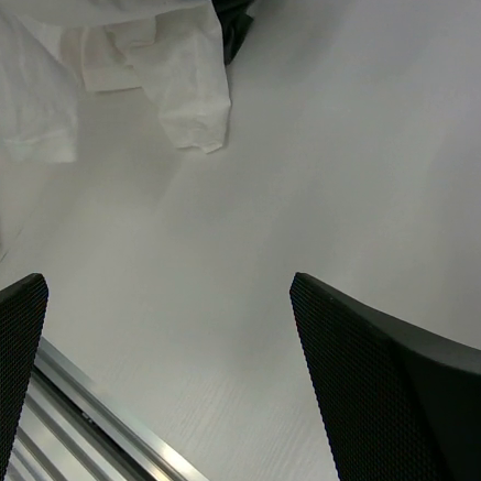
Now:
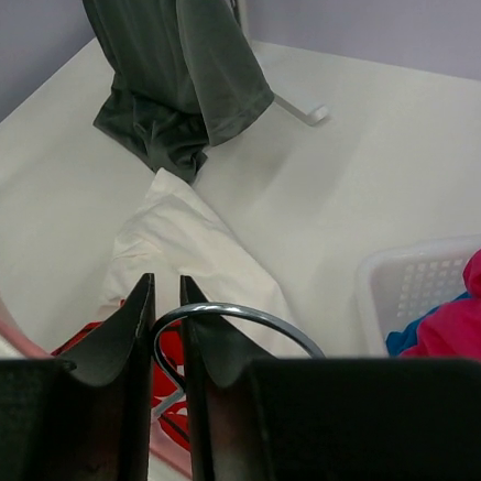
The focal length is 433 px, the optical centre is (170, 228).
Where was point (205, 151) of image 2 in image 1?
[249, 12]
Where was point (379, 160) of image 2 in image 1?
out of view
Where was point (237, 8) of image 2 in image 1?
out of view
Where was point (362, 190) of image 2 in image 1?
out of view
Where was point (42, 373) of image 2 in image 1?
on the gripper
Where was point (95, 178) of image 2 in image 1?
[114, 82]
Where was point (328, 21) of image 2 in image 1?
out of view
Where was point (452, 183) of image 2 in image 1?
out of view
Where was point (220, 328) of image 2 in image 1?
on the gripper
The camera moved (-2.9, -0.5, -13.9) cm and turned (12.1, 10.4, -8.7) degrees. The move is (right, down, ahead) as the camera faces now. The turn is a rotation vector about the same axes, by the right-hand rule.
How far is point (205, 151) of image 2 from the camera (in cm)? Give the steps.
Match in image 1: (249, 12)
Lens distortion: small
Corrected for the turn = (249, 12) rotated by (-12.1, -10.4, 8.7) degrees = (189, 127)
Parallax in y = 127 − 151 = -24 px
Pixels from centre = 127 − 228 = -101 px
Depth = (focal length × move down − pixels from centre × move ahead) / parallax = (433 × (-0.5) − (-101) × (-13.9)) / (-24) = (-216.5 − 1403.9) / (-24) = -1620.4 / (-24) = 67.5 cm
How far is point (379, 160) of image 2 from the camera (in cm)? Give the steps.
Match in image 1: out of view, so can't triangulate
Depth by eye ≈ 58.3 cm
